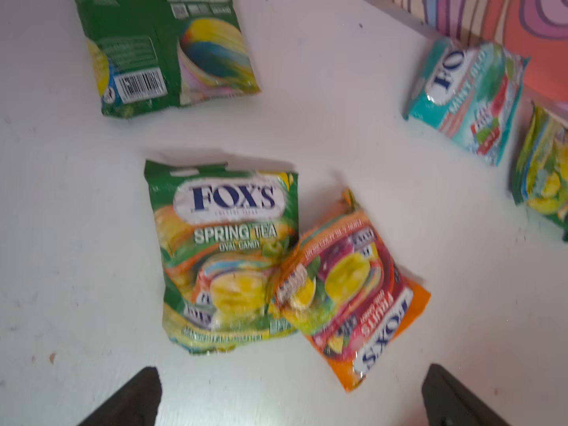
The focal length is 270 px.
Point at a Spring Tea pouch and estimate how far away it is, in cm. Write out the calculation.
Position in the image: (225, 254)
Endpoints: (161, 257), (285, 257)
Size in pixels = 285 - 161 = 124 px
True size ≈ 10.4 cm
Distance = focal length · true size / size in pixels = 270 · 10.4 / 124 = 22.6 cm
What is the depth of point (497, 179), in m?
0.355
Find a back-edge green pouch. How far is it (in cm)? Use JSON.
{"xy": [557, 176], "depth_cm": 33.1}
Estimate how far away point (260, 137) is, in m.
0.265
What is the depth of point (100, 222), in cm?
22.3
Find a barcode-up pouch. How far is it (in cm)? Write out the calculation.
Position in the image: (172, 53)
Endpoints: (91, 61), (241, 32)
Size in pixels = √((241 - 91)² + (61 - 32)²) = 153 px
True size ≈ 12.7 cm
Distance = focal length · true size / size in pixels = 270 · 12.7 / 153 = 22.4 cm
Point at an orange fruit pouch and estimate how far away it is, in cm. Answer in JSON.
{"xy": [348, 295], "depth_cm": 24.0}
